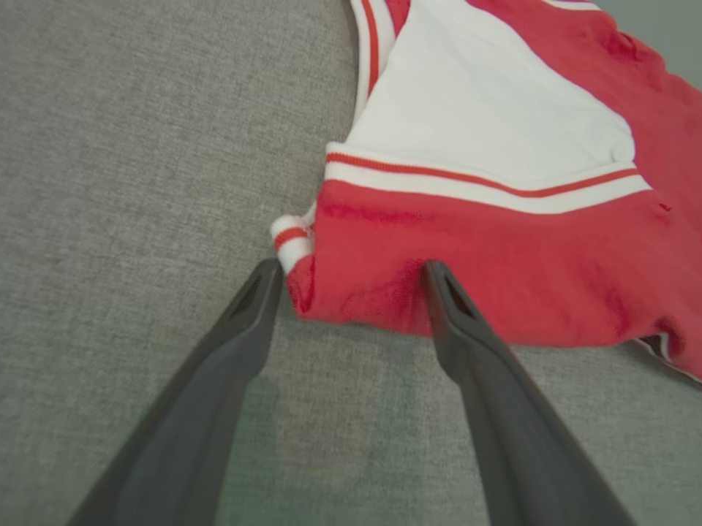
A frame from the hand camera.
The spot at [375, 366] lies at roughly 11.8 centimeters from the camera.
The spot at [14, 462] and the spot at [375, 366] are 9.9 centimeters apart.
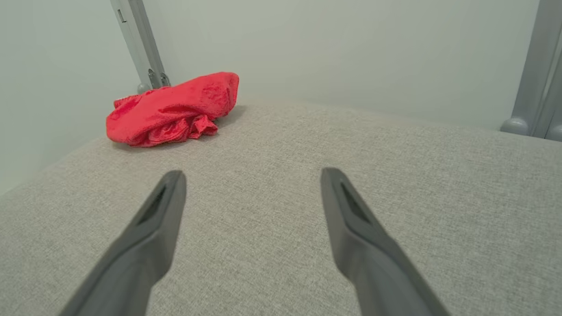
The spot at [484, 106] lies at roughly 63.2 centimeters from the camera.
The spot at [48, 262] and the spot at [64, 74] are 71.7 centimeters apart.
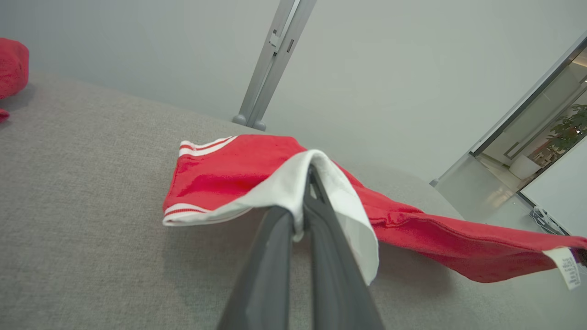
The spot at [403, 122] lies at roughly 85.0 centimeters from the camera.
The spot at [137, 72] and the spot at [541, 190] are 440.3 centimeters apart.
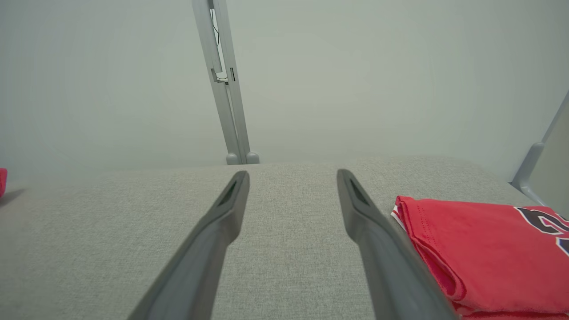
The spot at [377, 41] lies at roughly 55.2 centimeters from the camera.
The spot at [377, 41] and the spot at [470, 162] are 35.8 centimeters apart.
